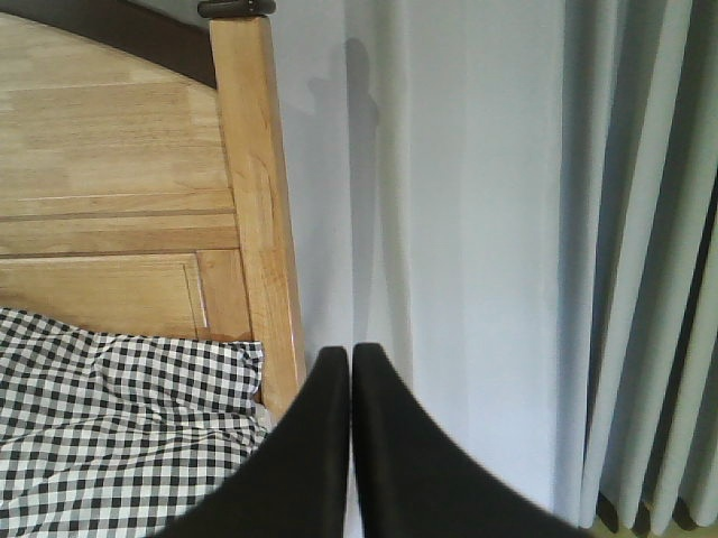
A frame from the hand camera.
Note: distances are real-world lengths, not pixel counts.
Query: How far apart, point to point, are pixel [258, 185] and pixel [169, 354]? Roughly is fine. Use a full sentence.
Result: A straight line from pixel [258, 185] to pixel [169, 354] would be 27cm long.
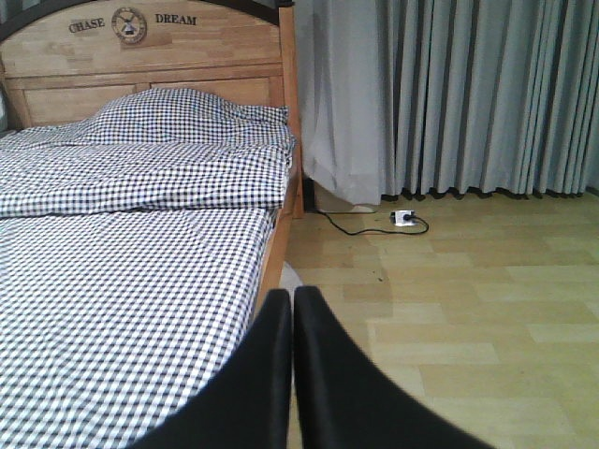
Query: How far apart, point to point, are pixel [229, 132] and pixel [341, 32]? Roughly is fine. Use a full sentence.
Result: A straight line from pixel [229, 132] to pixel [341, 32] would be 75cm long.
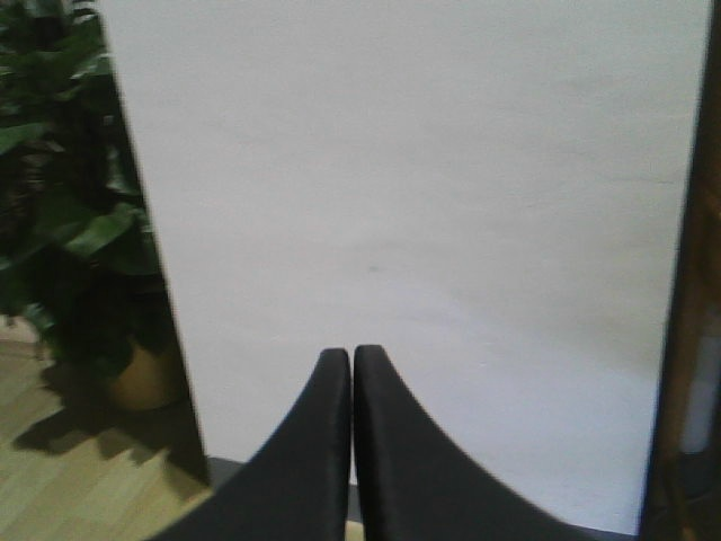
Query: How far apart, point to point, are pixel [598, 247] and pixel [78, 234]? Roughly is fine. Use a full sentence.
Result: A straight line from pixel [598, 247] to pixel [78, 234] would be 95cm long.
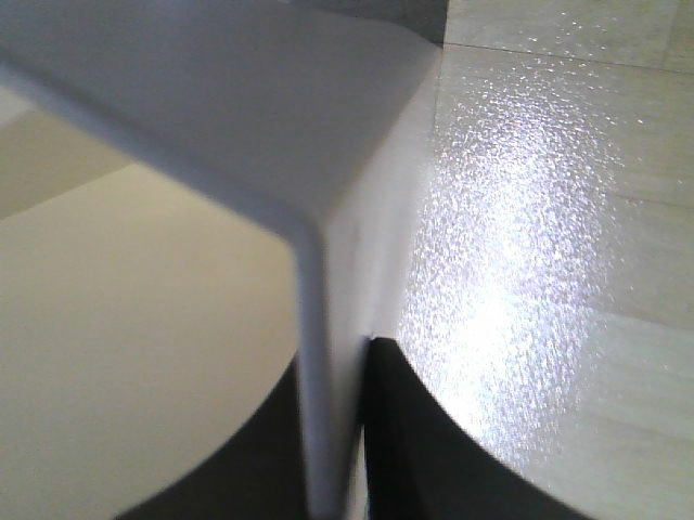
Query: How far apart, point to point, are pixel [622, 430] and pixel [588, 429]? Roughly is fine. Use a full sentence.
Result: A straight line from pixel [622, 430] to pixel [588, 429] would be 3cm long.
